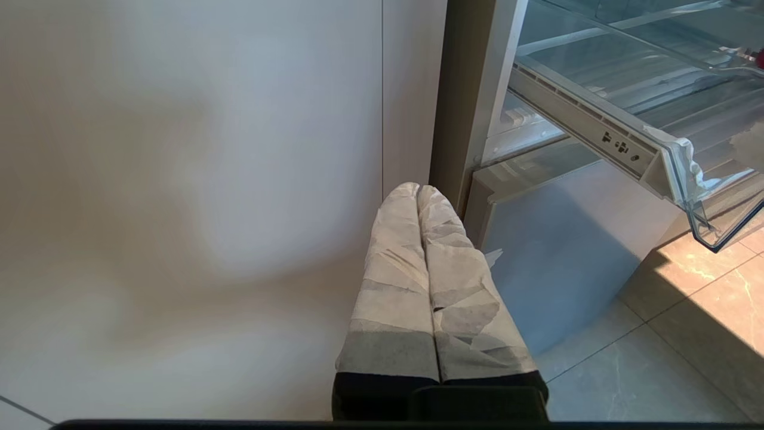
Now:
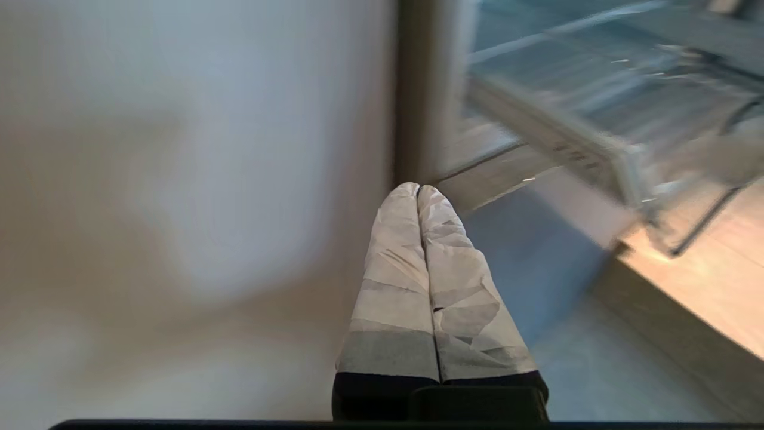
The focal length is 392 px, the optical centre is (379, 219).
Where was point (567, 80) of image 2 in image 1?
[615, 77]
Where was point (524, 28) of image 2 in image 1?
[575, 22]
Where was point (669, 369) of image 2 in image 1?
[700, 386]
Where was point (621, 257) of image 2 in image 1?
[656, 268]
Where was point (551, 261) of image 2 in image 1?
[583, 261]
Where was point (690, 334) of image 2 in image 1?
[725, 352]
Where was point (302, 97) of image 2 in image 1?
[356, 76]
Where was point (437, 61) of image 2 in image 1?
[488, 48]
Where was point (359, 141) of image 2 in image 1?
[405, 123]
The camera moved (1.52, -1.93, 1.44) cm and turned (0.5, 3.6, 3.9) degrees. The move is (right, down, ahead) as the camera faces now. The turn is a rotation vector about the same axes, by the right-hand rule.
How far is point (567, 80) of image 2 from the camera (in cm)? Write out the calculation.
Match in image 1: (615, 77)
Lens distortion: small
Corrected for the turn = (615, 77) rotated by (-0.5, -3.6, -3.9) degrees = (572, 71)
Parallax in y = 71 − 80 = -9 px, too small to triangulate
Estimated depth ≈ 57.3 cm
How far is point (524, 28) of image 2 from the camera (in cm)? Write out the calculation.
Match in image 1: (575, 22)
Lens distortion: small
Corrected for the turn = (575, 22) rotated by (-0.5, -3.6, -3.9) degrees = (531, 20)
Parallax in y = 20 − 28 = -8 px, too small to triangulate
Estimated depth ≈ 50.0 cm
